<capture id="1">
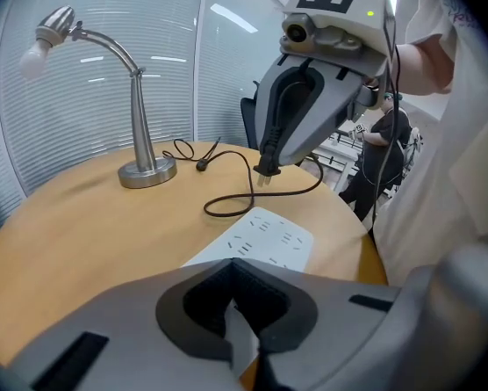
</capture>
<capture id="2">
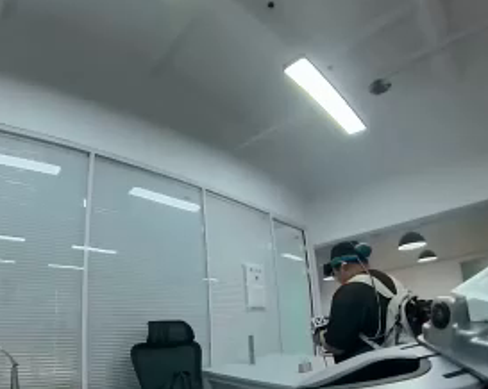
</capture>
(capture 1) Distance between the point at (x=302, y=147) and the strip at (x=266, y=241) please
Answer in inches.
4.0 inches
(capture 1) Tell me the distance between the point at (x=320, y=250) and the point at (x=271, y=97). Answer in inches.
7.6 inches
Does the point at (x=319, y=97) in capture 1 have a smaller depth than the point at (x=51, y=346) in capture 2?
yes
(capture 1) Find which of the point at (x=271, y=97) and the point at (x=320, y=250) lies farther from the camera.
the point at (x=320, y=250)
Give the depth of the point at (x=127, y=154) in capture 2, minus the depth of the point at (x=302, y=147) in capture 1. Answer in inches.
79.9 inches
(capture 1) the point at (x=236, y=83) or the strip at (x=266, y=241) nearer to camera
the strip at (x=266, y=241)
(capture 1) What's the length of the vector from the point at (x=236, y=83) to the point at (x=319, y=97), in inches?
44.9 inches
